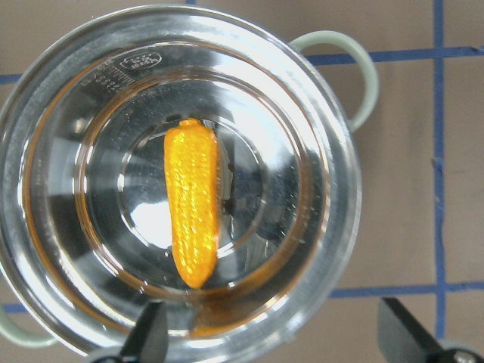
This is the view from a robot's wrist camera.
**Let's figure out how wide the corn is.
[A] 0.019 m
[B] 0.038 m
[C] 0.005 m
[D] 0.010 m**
B

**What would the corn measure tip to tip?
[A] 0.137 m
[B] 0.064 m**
A

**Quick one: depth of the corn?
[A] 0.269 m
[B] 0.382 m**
A

